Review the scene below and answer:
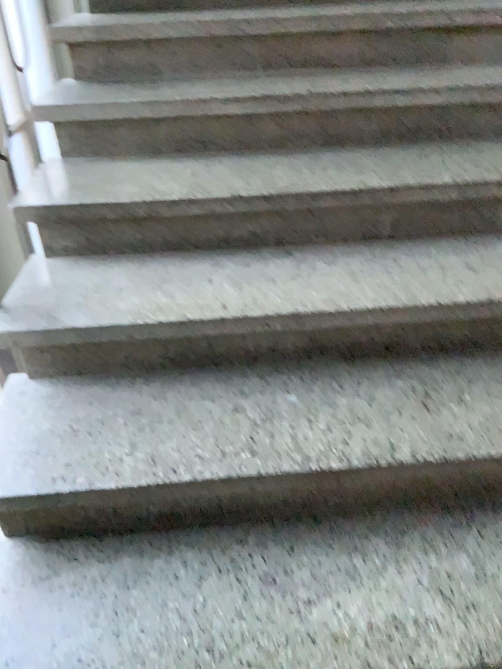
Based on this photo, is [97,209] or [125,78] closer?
[97,209]

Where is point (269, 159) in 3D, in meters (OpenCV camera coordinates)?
(0.06, -0.48, 1.61)

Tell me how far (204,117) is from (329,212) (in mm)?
481

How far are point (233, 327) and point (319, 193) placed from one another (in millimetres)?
446

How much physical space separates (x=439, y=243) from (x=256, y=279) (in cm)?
52

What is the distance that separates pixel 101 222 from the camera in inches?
56.8

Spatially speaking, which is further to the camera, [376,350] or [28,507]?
[376,350]

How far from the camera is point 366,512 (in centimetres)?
115

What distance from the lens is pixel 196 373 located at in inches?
52.8

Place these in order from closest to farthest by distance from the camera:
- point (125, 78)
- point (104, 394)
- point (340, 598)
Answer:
point (340, 598), point (104, 394), point (125, 78)

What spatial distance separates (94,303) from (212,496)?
1.72ft

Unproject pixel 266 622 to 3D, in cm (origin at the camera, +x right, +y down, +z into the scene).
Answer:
(3, 52, 98)

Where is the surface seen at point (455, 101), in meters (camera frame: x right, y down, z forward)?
(0.59, -0.64, 1.60)

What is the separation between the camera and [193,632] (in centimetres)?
97

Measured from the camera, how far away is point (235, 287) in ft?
4.38

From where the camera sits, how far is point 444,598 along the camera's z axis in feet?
3.33

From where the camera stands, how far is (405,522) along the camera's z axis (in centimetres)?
114

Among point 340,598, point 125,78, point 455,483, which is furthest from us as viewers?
point 125,78

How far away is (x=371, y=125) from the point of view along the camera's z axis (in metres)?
1.63

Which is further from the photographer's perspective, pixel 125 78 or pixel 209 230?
pixel 125 78

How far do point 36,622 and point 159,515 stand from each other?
28 centimetres

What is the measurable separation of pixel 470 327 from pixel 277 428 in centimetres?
53

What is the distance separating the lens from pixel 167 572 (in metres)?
1.07
